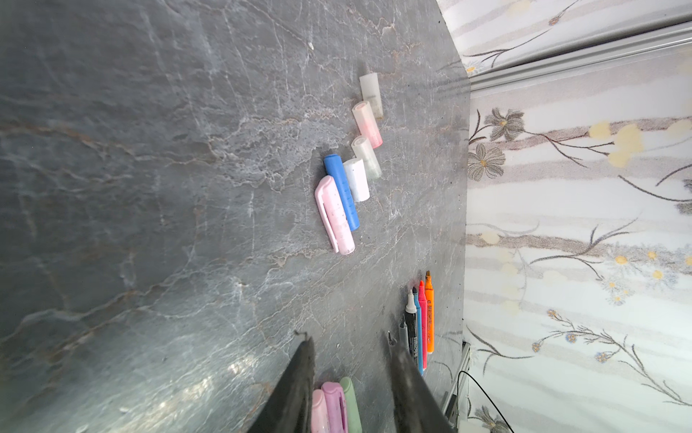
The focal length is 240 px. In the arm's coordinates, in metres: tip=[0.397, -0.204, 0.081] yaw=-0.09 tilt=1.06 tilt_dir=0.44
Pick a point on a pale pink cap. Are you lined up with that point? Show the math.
Pale pink cap: pixel (363, 116)
Going straight down, the gripper lands at: (250, 313)
Gap right in the image ~ 0.094 m
Gap up in the image ~ 0.125 m
Image right, in the arm's axes = (cos(yaw), sin(yaw)) = (cos(-0.09), sin(-0.09)) = (0.996, -0.090)
Image up, in the arm's axes = (-sin(yaw), cos(yaw)) = (0.090, 0.996)
Move = gap right * image right + gap up * image up = 0.094 * (0.996, -0.090) + 0.125 * (0.090, 0.996) = (0.105, 0.116) m
Goal = tip + move = (0.397, -0.204) + (0.105, 0.116) = (0.502, -0.088) m
Length of the move = sqrt(0.105**2 + 0.116**2) = 0.156 m
Lined up (within 0.02 m)? 0.156 >= 0.02, so no
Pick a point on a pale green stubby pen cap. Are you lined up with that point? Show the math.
Pale green stubby pen cap: pixel (347, 384)
Going straight down, the gripper lands at: (250, 313)
Gap right in the image ~ 0.083 m
Gap up in the image ~ -0.080 m
Image right, in the arm's axes = (cos(yaw), sin(yaw)) = (cos(-0.09), sin(-0.09)) = (0.996, -0.090)
Image up, in the arm's axes = (-sin(yaw), cos(yaw)) = (0.090, 0.996)
Move = gap right * image right + gap up * image up = 0.083 * (0.996, -0.090) + (-0.080) * (0.090, 0.996) = (0.075, -0.087) m
Goal = tip + move = (0.397, -0.204) + (0.075, -0.087) = (0.472, -0.291) m
Length of the move = sqrt(0.075**2 + (-0.087)**2) = 0.115 m
Lined up (within 0.02 m)? 0.115 >= 0.02, so no
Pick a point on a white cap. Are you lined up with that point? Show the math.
White cap: pixel (354, 167)
Going straight down, the gripper lands at: (250, 313)
Gap right in the image ~ 0.079 m
Gap up in the image ~ 0.083 m
Image right, in the arm's axes = (cos(yaw), sin(yaw)) = (cos(-0.09), sin(-0.09)) = (0.996, -0.090)
Image up, in the arm's axes = (-sin(yaw), cos(yaw)) = (0.090, 0.996)
Move = gap right * image right + gap up * image up = 0.079 * (0.996, -0.090) + 0.083 * (0.090, 0.996) = (0.086, 0.076) m
Goal = tip + move = (0.397, -0.204) + (0.086, 0.076) = (0.483, -0.128) m
Length of the move = sqrt(0.086**2 + 0.076**2) = 0.115 m
Lined up (within 0.02 m)? 0.115 >= 0.02, so no
